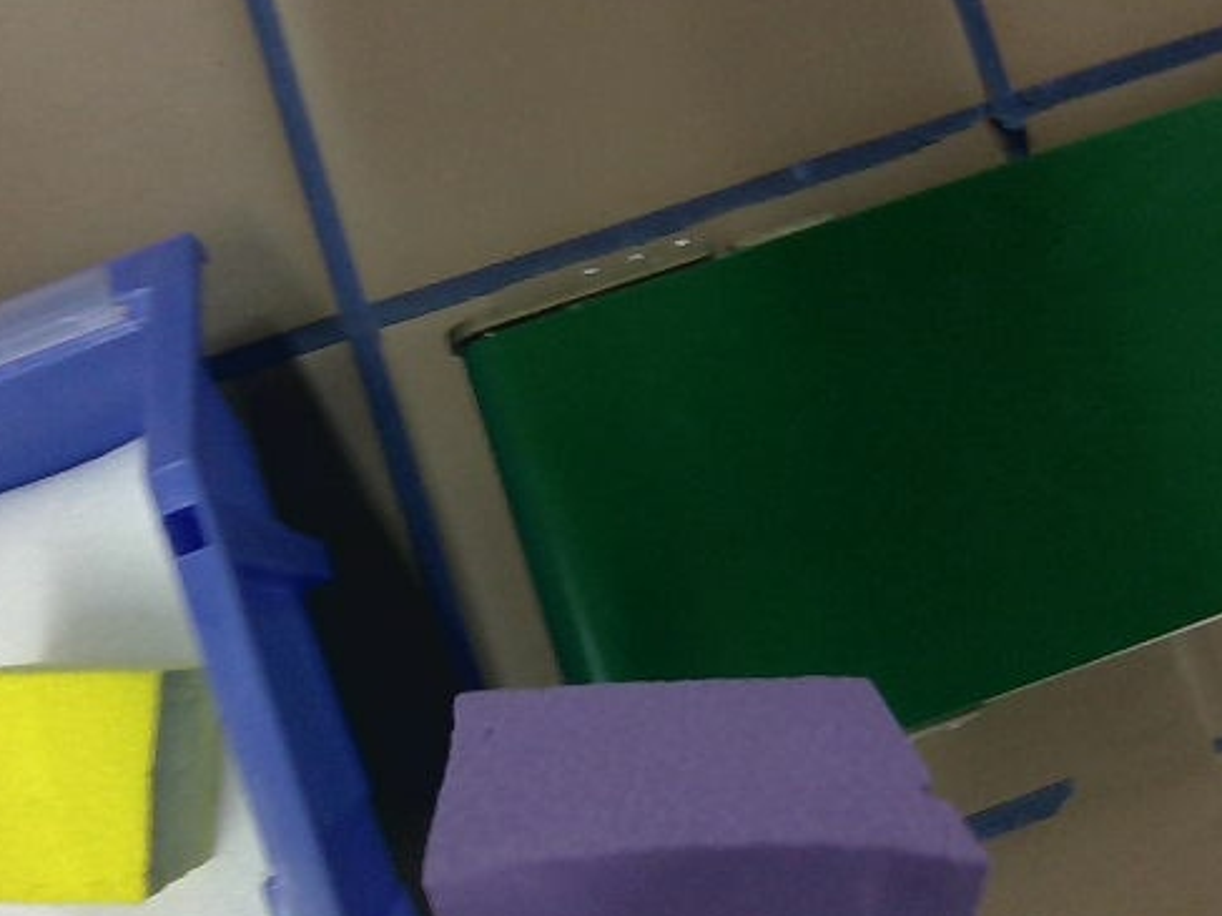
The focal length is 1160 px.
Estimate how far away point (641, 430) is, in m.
0.339
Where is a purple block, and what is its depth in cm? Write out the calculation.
Position in the image: (703, 889)
Opposite edges: (437, 914), (972, 914)
Apparent size = 972 - 437 = 535 px
Real size ≈ 5.7 cm
Depth = focal length · real size / apparent size = 1160 · 5.7 / 535 = 12.4 cm
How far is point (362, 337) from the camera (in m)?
0.411
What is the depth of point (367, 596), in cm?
40.4
